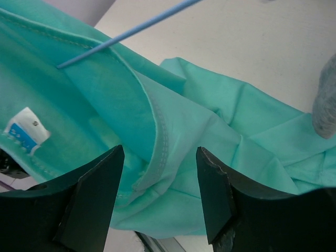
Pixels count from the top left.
the grey garment seen at column 326, row 100 left-right relation to gripper = right
remaining stroke from the fingertips to the grey garment seen at column 326, row 100 (inches) = 2.5
